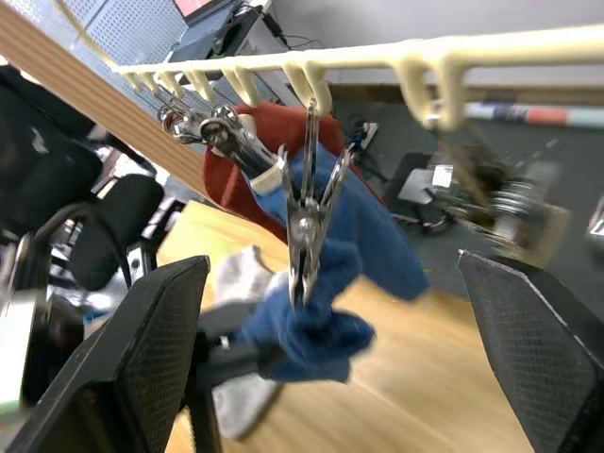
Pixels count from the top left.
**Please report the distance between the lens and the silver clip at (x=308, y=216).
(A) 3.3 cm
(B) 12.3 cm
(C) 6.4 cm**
B

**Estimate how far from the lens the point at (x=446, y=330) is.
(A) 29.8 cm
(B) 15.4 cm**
A

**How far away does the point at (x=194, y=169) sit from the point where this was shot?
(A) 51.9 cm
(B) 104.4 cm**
A

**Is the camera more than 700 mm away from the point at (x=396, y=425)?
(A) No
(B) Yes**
A

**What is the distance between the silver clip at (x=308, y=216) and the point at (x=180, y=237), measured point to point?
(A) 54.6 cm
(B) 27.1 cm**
A

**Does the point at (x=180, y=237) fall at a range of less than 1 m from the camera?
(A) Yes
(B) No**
A

